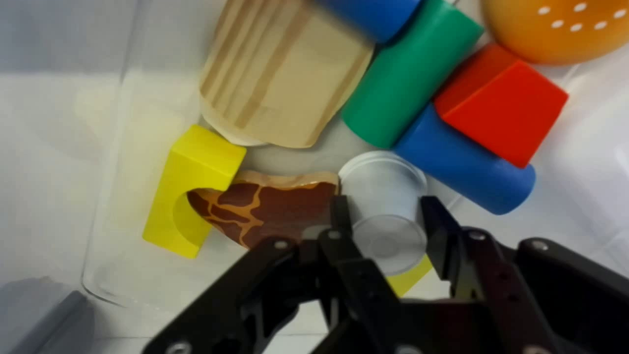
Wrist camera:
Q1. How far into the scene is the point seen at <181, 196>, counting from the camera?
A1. 173 millimetres.

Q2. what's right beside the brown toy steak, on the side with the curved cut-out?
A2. a yellow block

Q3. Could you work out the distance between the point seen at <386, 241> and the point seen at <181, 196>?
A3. 98 millimetres.

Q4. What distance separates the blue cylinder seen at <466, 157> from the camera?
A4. 154 millimetres.

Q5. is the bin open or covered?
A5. it's open

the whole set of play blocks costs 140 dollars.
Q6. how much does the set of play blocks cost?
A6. it costs 140 dollars.

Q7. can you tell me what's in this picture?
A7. a black gripper is reaching into a clear plastic bin holding colorful toy blocks and some wooden play food.

